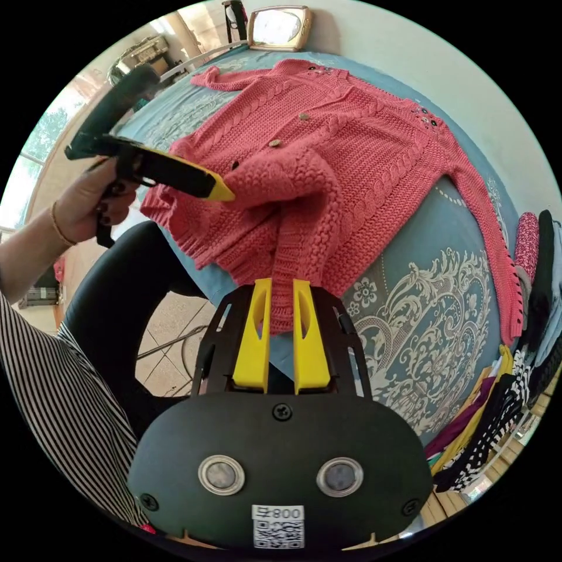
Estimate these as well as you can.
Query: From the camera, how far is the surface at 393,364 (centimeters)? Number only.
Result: 17.3
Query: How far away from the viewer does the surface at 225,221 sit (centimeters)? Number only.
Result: 17.2
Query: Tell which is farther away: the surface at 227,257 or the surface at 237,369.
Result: surface at 227,257
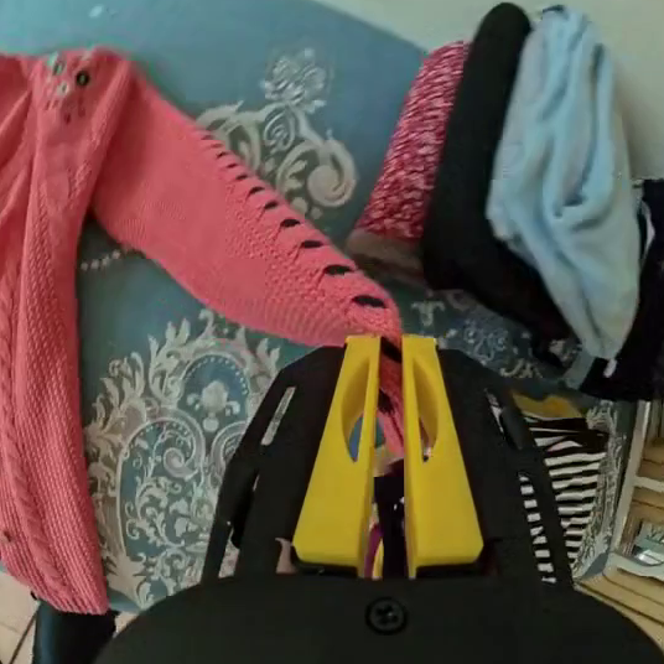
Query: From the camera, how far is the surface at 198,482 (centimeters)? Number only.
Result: 34.0
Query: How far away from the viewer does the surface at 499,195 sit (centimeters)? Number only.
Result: 24.1
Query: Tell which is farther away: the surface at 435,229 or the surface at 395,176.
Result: surface at 395,176
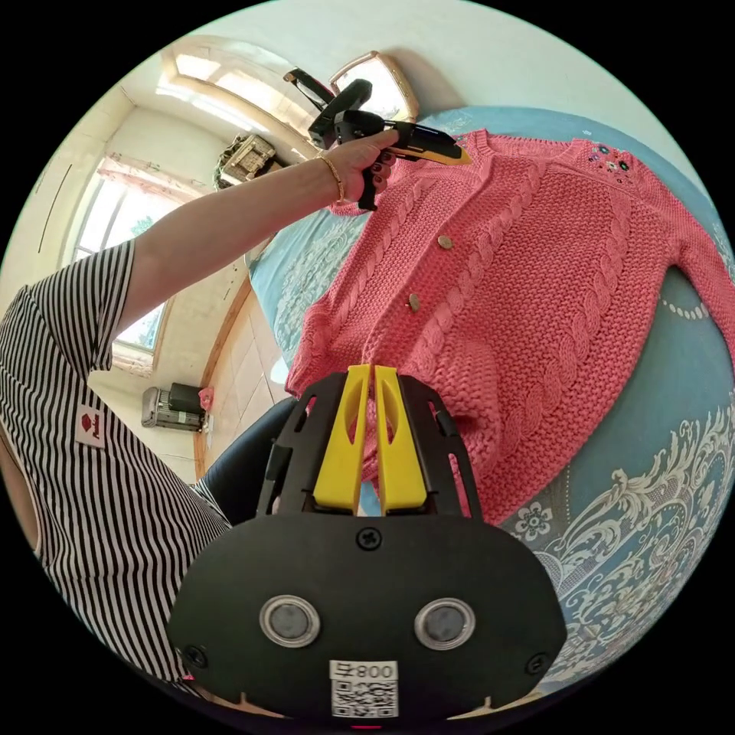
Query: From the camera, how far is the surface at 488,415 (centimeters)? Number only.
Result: 13.4
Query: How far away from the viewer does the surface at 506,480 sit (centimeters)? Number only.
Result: 13.5
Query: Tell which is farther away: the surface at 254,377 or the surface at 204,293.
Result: surface at 204,293
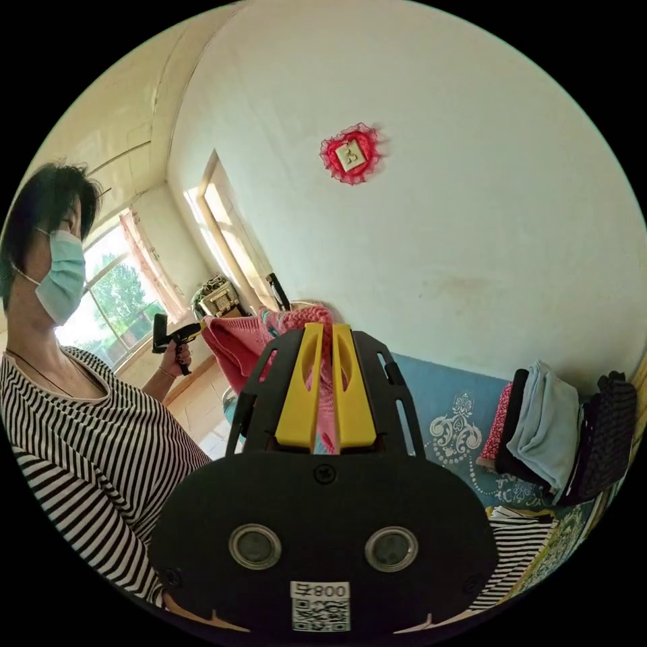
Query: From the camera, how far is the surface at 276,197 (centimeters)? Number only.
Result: 89.7
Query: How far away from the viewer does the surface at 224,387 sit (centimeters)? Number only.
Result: 238.2
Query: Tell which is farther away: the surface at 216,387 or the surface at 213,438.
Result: surface at 216,387
